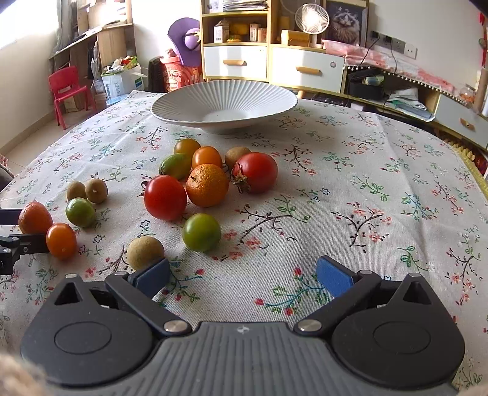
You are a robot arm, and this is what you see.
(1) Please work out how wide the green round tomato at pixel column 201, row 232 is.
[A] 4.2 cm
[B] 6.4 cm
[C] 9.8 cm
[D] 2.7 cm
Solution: D
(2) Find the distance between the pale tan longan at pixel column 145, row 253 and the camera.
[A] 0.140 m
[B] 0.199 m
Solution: A
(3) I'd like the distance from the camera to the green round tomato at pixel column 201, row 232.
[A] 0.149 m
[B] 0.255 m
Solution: A
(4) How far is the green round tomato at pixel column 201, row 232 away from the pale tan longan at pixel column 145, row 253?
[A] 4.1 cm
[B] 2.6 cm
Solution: A
